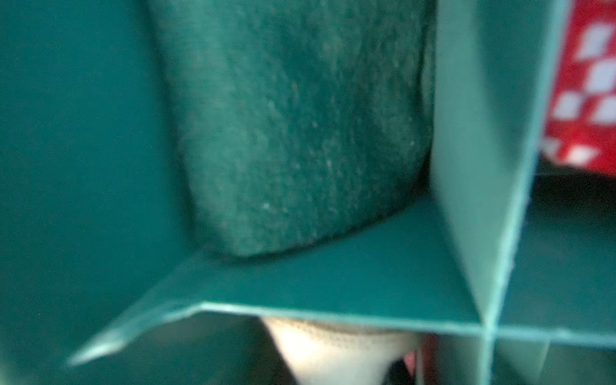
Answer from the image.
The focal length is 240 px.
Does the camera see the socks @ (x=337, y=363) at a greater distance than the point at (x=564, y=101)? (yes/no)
Yes
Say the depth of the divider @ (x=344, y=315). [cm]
Approximately 3.5 cm
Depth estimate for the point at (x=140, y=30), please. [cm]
Approximately 4.3 cm
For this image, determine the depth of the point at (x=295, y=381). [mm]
Approximately 61 mm
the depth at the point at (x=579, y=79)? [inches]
Approximately 1.3 in
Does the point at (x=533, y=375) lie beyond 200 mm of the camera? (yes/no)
No
